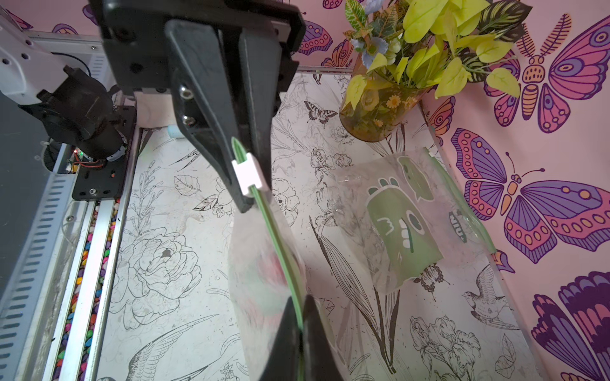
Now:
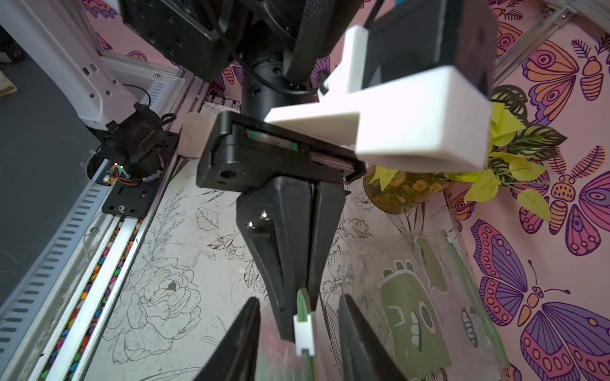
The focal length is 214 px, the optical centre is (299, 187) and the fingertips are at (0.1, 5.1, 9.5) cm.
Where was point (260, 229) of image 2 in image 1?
[199, 123]
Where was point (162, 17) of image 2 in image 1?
out of view
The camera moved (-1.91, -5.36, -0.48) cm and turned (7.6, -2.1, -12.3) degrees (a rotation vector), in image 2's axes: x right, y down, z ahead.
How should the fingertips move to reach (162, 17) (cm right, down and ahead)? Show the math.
Match in image 1: out of view, so can't triangulate
Estimated depth ≈ 13.5 cm
Right of the camera ≈ -8.7 cm
Down from the camera ≈ -10.0 cm
Offset = (right, down, depth) - fingertips = (-8.7, -10.0, 13.5) - (0.1, 5.1, 9.5) = (-8.8, -15.1, 4.0) cm
If I closed now, would that point be between the fingertips? no
